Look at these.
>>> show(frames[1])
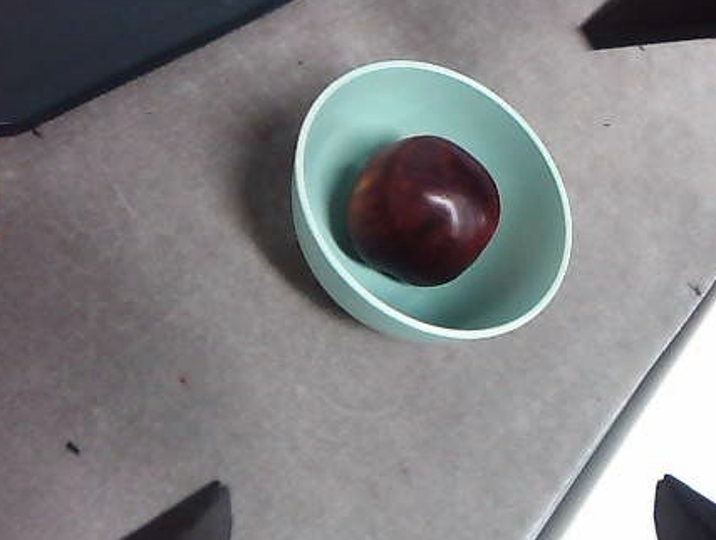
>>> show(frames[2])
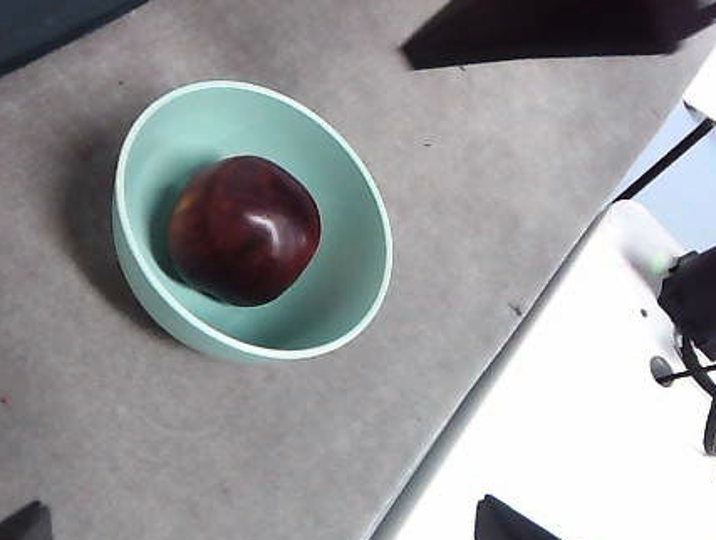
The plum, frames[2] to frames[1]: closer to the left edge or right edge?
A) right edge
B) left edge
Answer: A)
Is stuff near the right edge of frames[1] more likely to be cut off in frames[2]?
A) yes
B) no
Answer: B)
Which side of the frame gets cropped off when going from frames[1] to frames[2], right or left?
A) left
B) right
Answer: A)
